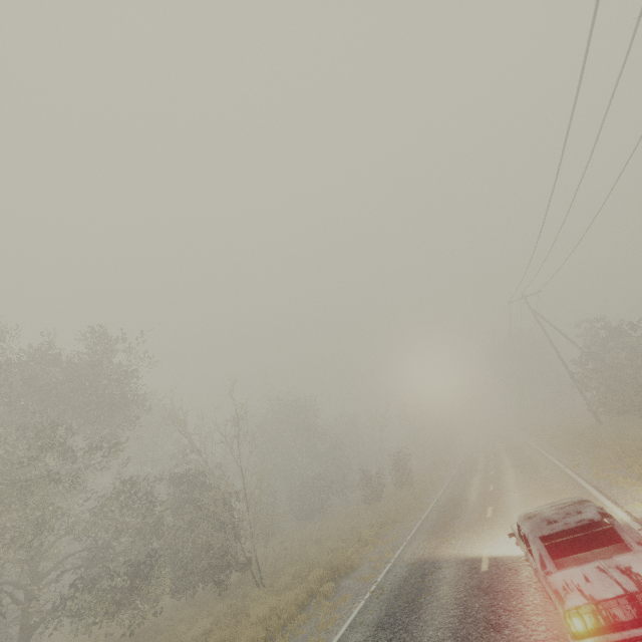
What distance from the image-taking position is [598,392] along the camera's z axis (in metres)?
25.2

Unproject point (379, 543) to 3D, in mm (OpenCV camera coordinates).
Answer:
(2791, 10567, 15266)

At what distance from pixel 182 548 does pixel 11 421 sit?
435 inches

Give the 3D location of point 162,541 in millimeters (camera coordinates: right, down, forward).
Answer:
(-8467, 11725, 17094)

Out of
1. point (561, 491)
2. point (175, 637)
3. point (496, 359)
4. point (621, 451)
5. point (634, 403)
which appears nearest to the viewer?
point (175, 637)

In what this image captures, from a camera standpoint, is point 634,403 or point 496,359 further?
point 496,359

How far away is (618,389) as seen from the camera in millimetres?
22547

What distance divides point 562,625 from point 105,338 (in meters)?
20.3

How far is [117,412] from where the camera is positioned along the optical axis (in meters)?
18.8

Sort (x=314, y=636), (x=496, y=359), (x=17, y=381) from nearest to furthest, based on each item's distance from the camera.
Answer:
(x=314, y=636)
(x=17, y=381)
(x=496, y=359)

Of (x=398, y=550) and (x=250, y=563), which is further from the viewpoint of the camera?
(x=250, y=563)

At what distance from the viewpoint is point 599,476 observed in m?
13.0

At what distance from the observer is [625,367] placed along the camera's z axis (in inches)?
879

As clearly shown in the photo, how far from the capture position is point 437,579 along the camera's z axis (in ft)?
28.4

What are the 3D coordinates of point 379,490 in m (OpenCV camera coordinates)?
(5.10, 14.69, 27.89)

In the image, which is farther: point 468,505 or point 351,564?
point 468,505

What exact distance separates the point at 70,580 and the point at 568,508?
3141 cm

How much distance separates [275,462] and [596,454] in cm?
2867

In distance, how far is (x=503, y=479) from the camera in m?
18.0

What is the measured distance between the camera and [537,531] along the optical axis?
5.57 m
